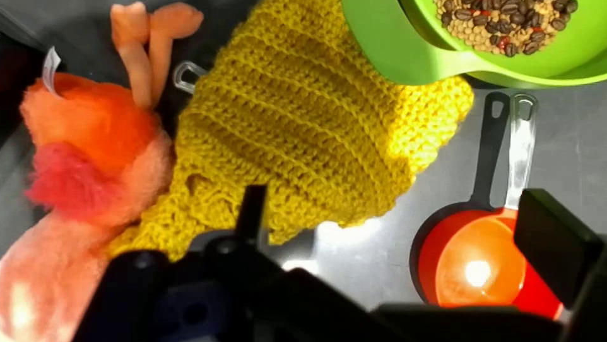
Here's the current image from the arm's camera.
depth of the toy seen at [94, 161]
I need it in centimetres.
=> Somewhere near 28.2 centimetres.
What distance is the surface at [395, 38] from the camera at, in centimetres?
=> Around 26.7 centimetres.
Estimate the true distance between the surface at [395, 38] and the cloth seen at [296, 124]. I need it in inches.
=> They're about 3.1 inches apart.
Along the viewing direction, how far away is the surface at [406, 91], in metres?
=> Roughly 0.313 metres from the viewpoint.
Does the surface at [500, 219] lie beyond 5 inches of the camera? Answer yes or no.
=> Yes
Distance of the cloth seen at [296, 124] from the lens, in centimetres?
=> The cloth seen at [296, 124] sits about 28.4 centimetres away.
